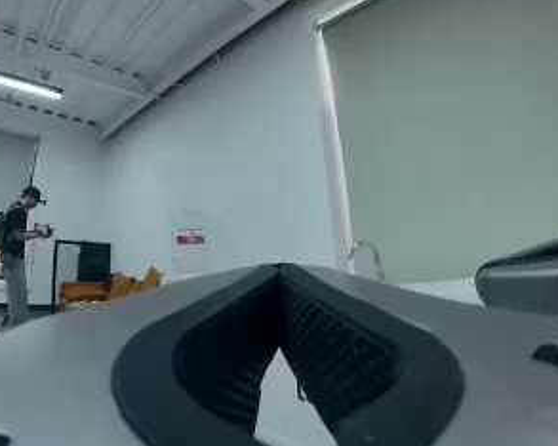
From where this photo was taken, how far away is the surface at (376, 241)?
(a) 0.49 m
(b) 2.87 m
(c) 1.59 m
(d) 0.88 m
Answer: (c)
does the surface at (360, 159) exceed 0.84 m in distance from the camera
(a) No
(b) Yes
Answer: (b)
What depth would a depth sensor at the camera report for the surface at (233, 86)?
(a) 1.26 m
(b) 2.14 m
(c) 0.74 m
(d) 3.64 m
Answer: (b)
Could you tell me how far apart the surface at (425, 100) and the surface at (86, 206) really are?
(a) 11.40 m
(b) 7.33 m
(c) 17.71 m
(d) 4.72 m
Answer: (d)
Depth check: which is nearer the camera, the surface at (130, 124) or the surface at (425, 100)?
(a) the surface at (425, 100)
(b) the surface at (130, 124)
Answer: (a)
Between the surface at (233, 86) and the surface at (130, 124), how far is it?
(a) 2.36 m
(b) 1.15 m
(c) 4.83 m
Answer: (a)
